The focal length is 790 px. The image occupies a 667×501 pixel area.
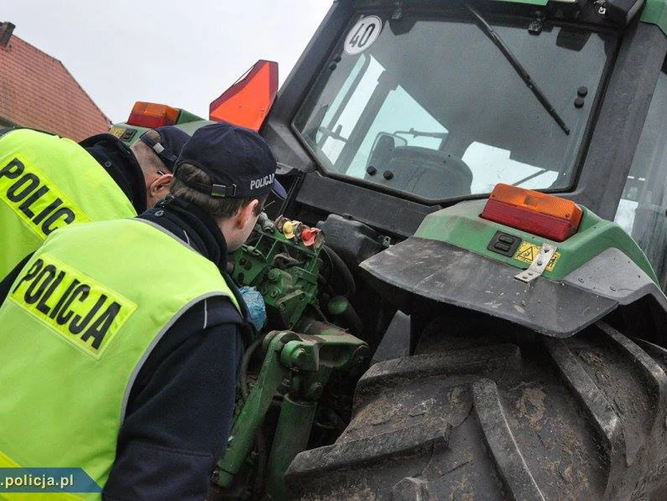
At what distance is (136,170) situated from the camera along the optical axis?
2.51 meters

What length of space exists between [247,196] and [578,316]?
0.91 metres

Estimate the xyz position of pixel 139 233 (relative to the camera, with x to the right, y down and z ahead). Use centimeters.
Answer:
(-40, -3, 162)

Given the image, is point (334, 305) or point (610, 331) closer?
point (610, 331)

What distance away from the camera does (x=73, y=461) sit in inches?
56.9

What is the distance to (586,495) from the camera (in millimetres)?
1948

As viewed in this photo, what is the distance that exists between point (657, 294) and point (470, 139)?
1.02 m

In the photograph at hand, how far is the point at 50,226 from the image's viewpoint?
2092 millimetres

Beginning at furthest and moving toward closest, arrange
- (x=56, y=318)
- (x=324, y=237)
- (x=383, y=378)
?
(x=324, y=237) → (x=383, y=378) → (x=56, y=318)

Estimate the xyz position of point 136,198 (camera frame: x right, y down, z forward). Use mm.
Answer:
(-641, -170, 2566)

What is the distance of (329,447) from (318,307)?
3.23 feet

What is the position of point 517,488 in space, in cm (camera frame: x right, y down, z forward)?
(42, 54, 182)

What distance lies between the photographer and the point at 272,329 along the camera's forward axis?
2.84 metres

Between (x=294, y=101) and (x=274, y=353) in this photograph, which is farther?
(x=294, y=101)

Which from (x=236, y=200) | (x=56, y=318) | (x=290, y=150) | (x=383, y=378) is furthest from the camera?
(x=290, y=150)

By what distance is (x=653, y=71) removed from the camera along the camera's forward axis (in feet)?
9.55

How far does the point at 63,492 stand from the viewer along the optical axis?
1427 mm

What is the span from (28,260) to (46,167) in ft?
1.48

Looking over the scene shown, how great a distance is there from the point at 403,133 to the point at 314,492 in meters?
1.70

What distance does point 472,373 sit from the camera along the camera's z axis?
7.12ft

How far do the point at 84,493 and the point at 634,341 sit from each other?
67.5 inches

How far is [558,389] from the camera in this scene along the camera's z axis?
2.13 m

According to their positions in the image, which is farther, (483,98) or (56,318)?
(483,98)
